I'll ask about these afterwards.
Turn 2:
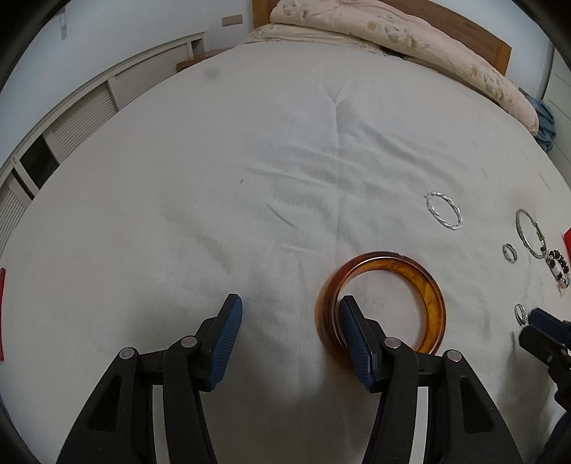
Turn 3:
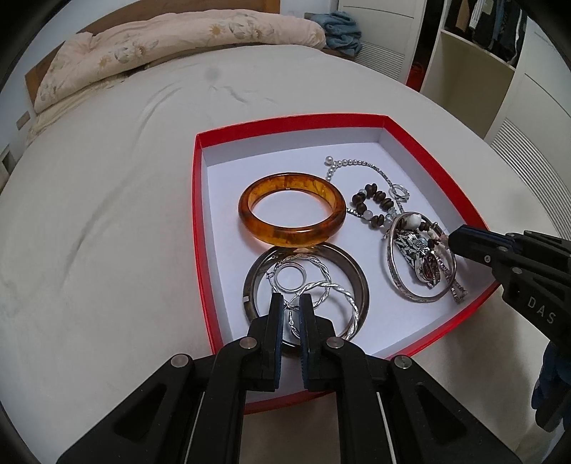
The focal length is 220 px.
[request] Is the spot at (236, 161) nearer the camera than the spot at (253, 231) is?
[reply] no
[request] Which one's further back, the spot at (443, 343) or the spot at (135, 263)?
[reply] Between the spot at (443, 343) and the spot at (135, 263), the one lying at greater depth is the spot at (135, 263).
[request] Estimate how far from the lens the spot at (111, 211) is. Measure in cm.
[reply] The z-distance from the camera to the spot at (111, 211) is 16.4 cm.
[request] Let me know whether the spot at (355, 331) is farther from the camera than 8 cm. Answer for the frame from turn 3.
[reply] yes
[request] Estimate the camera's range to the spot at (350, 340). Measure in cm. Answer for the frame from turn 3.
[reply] As far as I can tell, the spot at (350, 340) is 11.8 cm from the camera.
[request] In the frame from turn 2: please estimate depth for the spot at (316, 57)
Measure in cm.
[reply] The spot at (316, 57) appears at a camera distance of 48.3 cm.
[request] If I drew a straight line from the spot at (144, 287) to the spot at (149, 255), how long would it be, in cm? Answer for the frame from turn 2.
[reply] The 3D distance between the spot at (144, 287) and the spot at (149, 255) comes to 2.5 cm.
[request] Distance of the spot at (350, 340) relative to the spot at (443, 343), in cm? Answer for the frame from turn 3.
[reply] The segment joining the spot at (443, 343) and the spot at (350, 340) has a length of 7.2 cm.
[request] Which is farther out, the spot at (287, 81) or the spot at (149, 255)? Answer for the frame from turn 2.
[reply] Given the spot at (287, 81) and the spot at (149, 255), the farther one from the lens is the spot at (287, 81).
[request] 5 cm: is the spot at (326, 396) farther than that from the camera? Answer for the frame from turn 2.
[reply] yes
